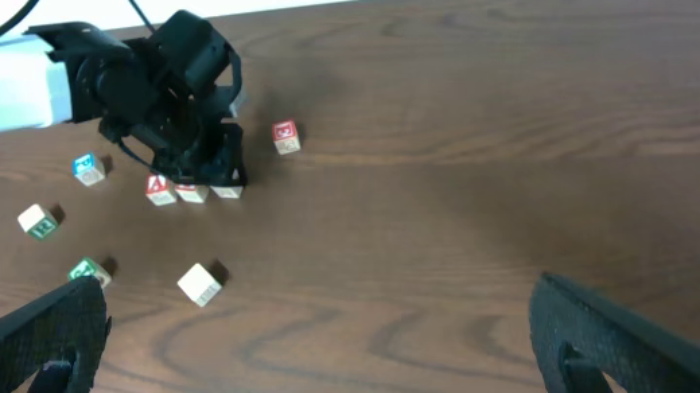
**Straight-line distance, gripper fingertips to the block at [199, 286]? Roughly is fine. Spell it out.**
Sixteen inches

